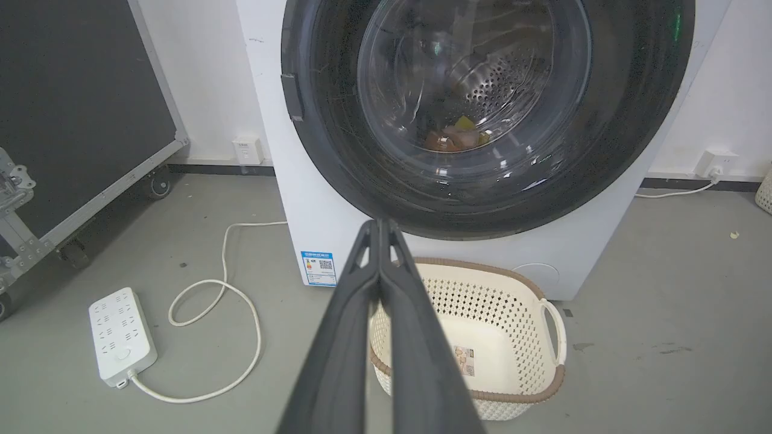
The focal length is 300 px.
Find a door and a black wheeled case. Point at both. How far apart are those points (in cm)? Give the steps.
Door: at (338, 151), depth: about 45.0 cm
Black wheeled case: at (78, 120), depth: about 72.5 cm
Gap across the image: about 73.7 cm
Depth gap = 72.5 - 45.0 = 27.5 cm
Total distance = sqrt(gap across the image^2 + depth gap^2) = sqrt(73.7^2 + 27.5^2) = 78.7 cm
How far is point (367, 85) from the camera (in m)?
0.437
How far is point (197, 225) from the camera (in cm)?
95.5
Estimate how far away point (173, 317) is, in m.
0.677
